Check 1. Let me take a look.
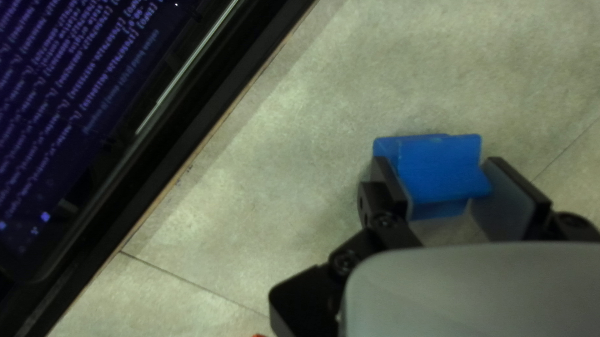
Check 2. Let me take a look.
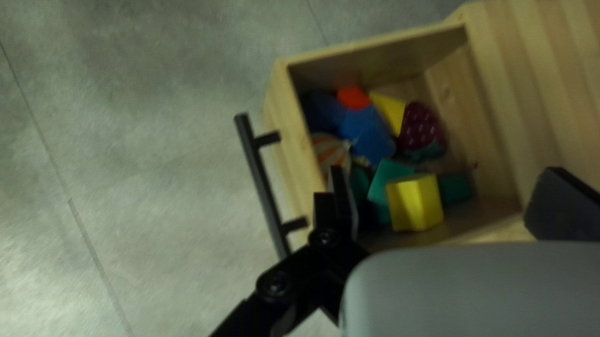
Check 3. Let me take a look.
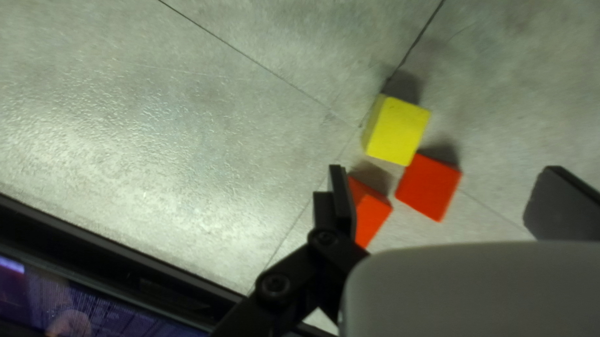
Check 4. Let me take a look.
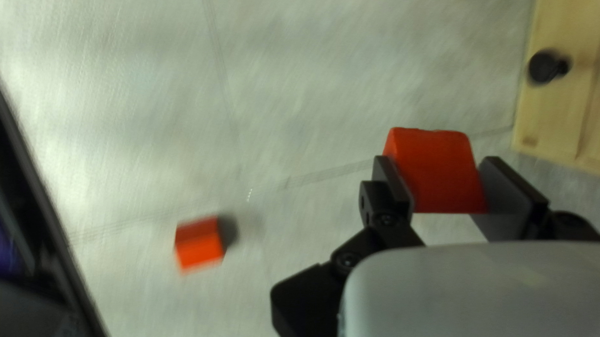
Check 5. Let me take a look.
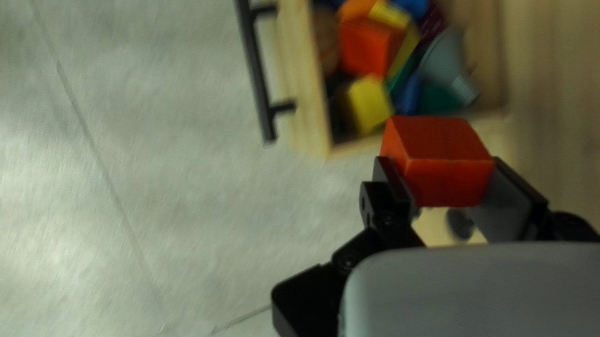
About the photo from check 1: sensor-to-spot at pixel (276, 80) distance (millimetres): 144
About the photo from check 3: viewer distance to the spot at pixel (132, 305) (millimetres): 251
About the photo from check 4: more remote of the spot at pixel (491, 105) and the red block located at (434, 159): spot at pixel (491, 105)
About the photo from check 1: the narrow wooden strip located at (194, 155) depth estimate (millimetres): 150
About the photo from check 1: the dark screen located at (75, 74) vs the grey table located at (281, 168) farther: grey table
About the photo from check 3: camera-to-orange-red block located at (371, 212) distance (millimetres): 234
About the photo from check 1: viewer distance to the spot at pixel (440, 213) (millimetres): 152
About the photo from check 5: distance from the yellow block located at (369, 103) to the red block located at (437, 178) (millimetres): 182
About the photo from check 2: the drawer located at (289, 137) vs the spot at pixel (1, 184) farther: spot at pixel (1, 184)
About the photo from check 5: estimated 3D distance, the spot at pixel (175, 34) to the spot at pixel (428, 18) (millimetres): 248
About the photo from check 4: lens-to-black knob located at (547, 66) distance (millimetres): 288
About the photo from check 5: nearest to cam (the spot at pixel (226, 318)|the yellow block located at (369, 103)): yellow block located at (369, 103)
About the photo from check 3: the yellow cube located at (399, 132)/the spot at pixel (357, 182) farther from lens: spot at pixel (357, 182)
